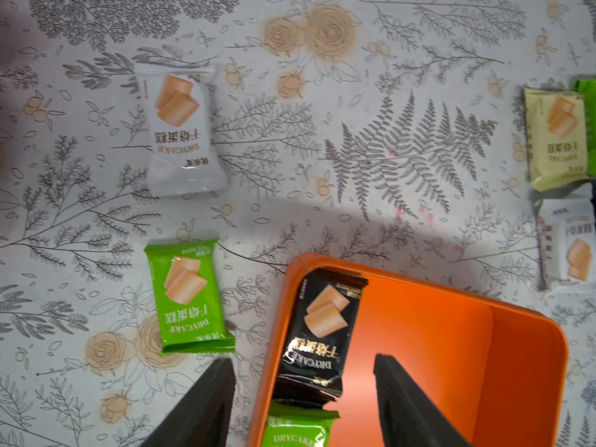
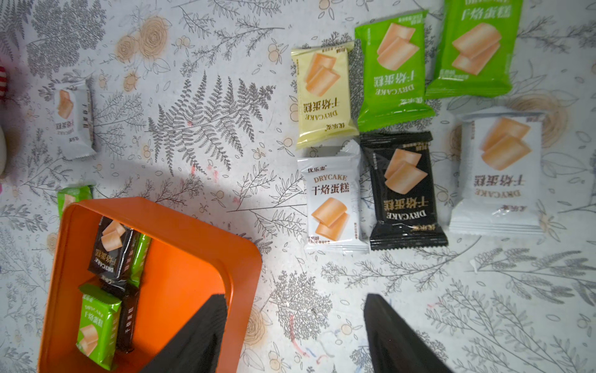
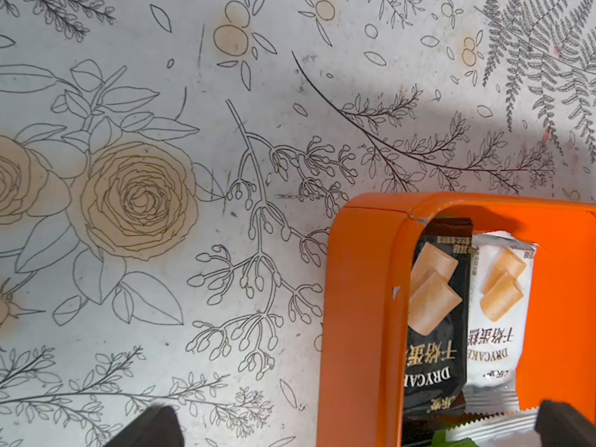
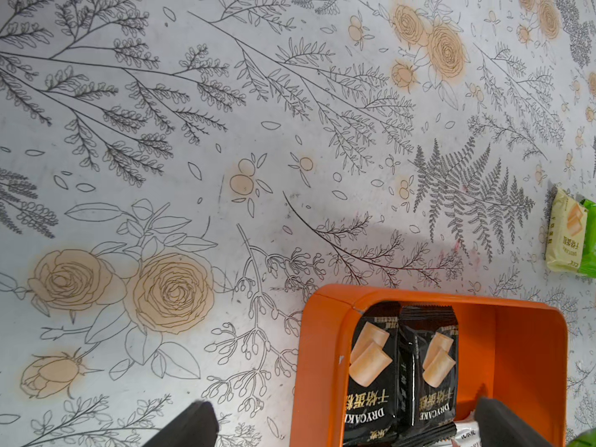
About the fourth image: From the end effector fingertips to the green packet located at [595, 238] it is 36.5 cm.
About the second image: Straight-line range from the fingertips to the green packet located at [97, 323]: 25.6 cm.
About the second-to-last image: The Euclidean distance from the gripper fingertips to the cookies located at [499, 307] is 11.7 cm.
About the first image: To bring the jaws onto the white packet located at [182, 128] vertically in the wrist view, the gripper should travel 6.4 cm up.
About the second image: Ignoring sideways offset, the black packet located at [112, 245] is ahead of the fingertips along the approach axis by 10.3 cm.
